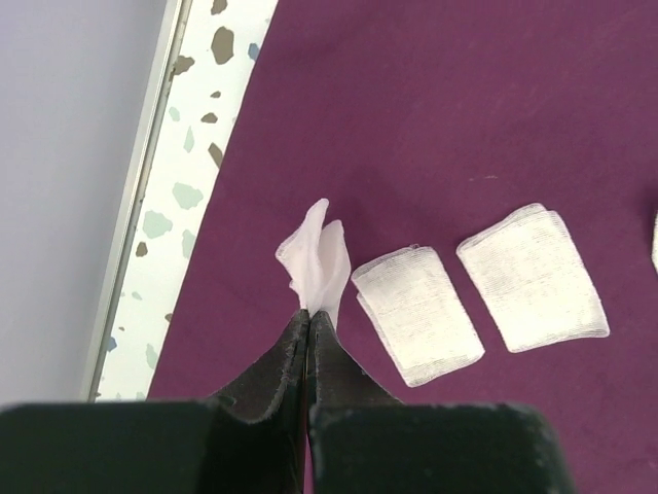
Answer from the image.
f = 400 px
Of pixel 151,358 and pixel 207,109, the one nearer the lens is pixel 207,109.
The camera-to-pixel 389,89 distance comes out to 7.8 in.
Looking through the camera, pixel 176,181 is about 9.8 in away.
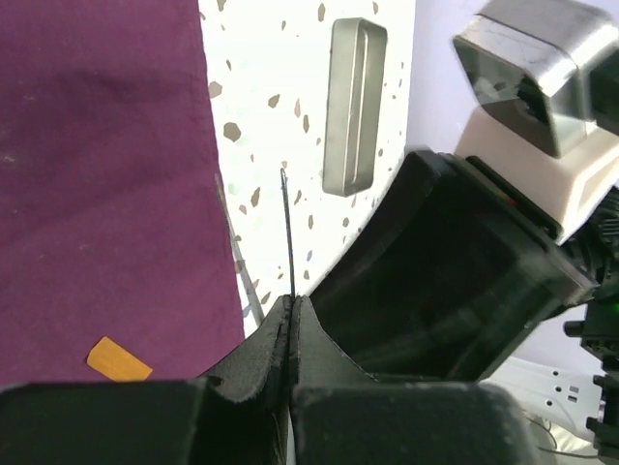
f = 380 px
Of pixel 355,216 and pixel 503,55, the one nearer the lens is pixel 503,55.
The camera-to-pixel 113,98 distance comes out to 8.9 in.
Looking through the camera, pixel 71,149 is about 8.4 in away.
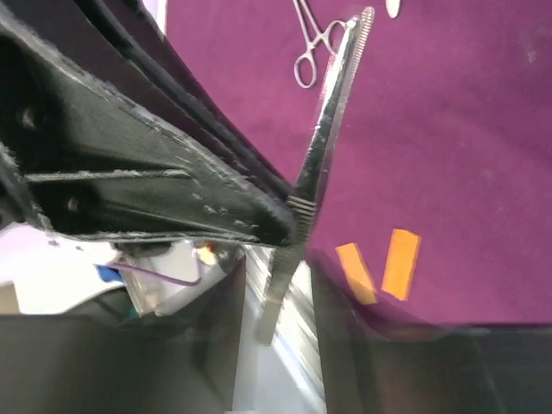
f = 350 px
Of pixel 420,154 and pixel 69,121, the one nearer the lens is pixel 69,121.
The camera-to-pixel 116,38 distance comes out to 3.5 in.
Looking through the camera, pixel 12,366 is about 1.2 in away.
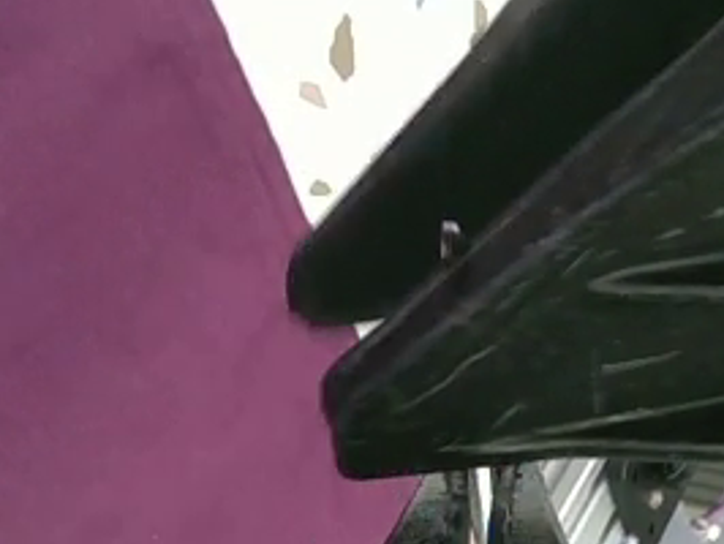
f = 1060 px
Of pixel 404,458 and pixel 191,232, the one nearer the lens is pixel 404,458.
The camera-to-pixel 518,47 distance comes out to 5.1 in.
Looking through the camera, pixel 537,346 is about 4.7 in away.
